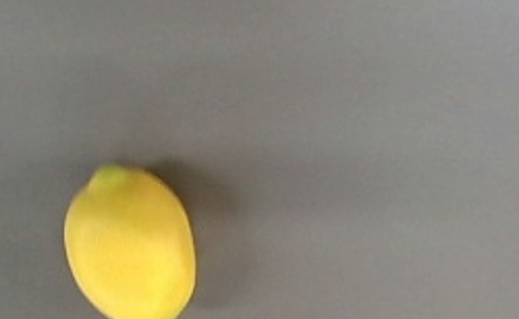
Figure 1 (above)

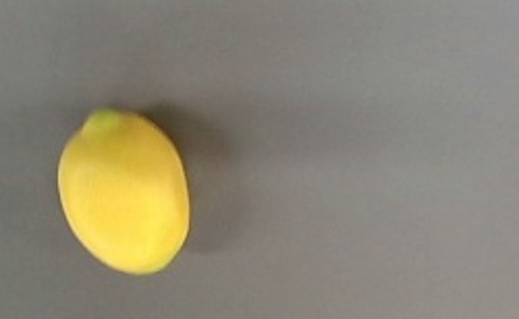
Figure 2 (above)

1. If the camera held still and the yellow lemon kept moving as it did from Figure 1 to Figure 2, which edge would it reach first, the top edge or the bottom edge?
the top edge
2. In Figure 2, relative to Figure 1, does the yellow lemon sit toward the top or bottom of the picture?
top
